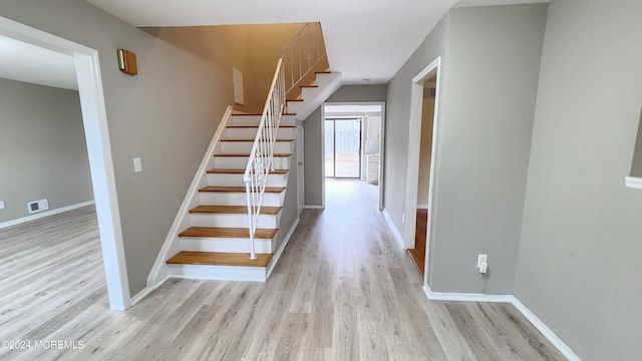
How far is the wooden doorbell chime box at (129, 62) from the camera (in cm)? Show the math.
Opposite edges: (127, 49), (127, 74)
Actual size ≈ 19.2 cm
Size in the image = 74 - 49 = 25 px
Focal length ≈ 250 px
Depth = focal length × actual size / size in the image = 250 × 19.2 / 25 = 192.0 cm
